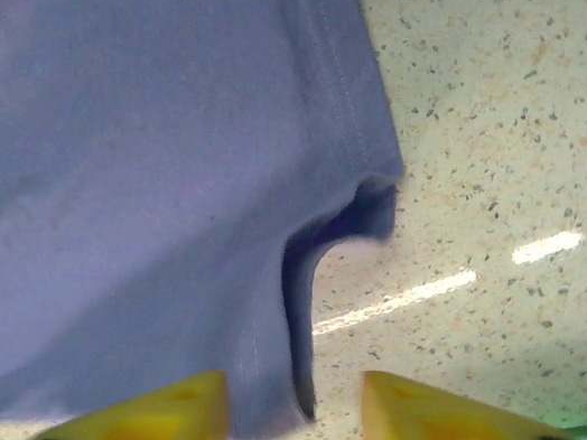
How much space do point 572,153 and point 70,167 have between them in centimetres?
23.5

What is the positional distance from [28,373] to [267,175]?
8.74 inches

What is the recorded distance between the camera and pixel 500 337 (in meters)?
0.191

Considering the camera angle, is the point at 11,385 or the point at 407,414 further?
the point at 11,385

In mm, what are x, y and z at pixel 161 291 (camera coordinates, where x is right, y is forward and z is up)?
(-71, 235, -39)

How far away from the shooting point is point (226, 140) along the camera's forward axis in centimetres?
20.4

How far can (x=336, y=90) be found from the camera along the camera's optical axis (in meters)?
0.184

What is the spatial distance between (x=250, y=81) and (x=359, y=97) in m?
0.048

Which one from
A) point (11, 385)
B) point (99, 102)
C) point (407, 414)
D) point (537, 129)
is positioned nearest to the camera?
point (407, 414)

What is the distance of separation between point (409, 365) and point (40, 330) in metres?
0.223

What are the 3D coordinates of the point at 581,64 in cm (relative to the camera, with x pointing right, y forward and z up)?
(10.3, 15.8, 5.6)

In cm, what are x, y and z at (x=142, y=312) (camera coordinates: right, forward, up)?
(-8.4, 24.2, -5.2)

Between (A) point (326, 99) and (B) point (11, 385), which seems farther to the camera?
(B) point (11, 385)

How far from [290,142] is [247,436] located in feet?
0.538

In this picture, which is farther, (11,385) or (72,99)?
(11,385)

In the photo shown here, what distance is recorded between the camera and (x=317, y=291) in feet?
0.692

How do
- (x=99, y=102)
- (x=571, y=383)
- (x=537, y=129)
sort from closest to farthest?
1. (x=537, y=129)
2. (x=571, y=383)
3. (x=99, y=102)

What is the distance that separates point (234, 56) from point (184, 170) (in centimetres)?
5.9

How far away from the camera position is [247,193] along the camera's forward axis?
0.680 feet

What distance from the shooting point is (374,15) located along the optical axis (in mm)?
173

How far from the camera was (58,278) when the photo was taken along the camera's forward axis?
25.3cm

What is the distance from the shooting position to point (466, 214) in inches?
7.17

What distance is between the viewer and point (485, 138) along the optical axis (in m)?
0.173
